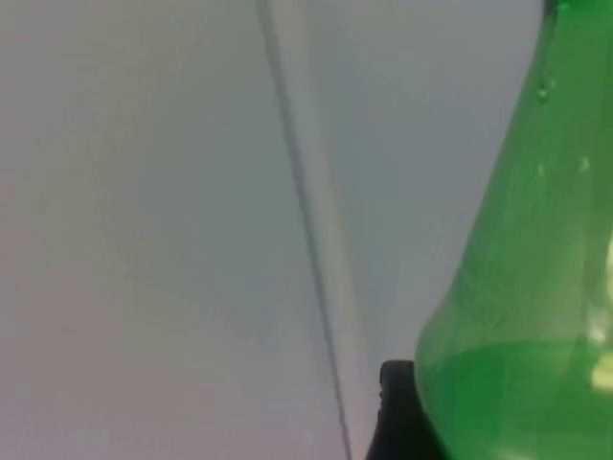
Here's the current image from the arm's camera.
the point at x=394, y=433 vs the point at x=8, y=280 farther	point at x=8, y=280
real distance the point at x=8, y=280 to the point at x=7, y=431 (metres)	0.07
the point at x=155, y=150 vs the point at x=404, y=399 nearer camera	point at x=404, y=399
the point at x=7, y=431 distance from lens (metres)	0.27
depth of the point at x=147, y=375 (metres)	0.27
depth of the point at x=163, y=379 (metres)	0.28
